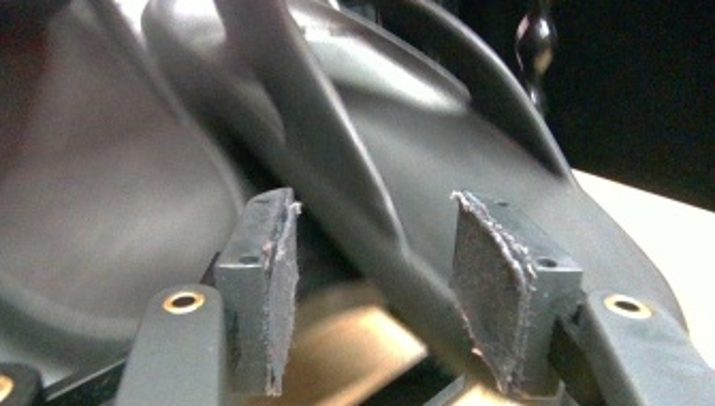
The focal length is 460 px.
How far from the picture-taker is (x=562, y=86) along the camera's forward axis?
4.227ft

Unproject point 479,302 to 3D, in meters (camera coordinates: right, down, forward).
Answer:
(0.024, 0.020, 0.093)

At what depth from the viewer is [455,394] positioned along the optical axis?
0.819 ft

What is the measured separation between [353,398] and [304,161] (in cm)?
14.3

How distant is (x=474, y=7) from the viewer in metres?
1.429

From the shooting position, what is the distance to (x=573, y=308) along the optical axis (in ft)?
0.244

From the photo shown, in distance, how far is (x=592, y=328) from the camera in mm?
66

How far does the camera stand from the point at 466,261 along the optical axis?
10.0 centimetres

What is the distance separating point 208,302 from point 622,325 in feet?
0.190

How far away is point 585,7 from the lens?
3.881ft

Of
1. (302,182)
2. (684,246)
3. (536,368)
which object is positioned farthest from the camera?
(684,246)

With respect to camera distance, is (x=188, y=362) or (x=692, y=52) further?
(x=692, y=52)

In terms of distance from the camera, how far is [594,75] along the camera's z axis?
1213 mm

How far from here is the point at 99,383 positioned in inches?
2.47

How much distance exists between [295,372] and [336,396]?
1.25 inches

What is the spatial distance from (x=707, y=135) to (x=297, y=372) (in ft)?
3.786

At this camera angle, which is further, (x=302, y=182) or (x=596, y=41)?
(x=596, y=41)

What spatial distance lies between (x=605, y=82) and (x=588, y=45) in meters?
0.102

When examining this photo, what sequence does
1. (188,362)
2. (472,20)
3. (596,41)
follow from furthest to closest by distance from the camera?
(472,20) → (596,41) → (188,362)

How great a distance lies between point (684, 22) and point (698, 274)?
3.116ft

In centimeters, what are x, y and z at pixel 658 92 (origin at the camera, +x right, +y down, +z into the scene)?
(69.5, -25.5, 110.5)

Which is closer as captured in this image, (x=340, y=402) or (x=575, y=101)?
(x=340, y=402)

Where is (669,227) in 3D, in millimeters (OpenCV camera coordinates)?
(242, 19, 373)
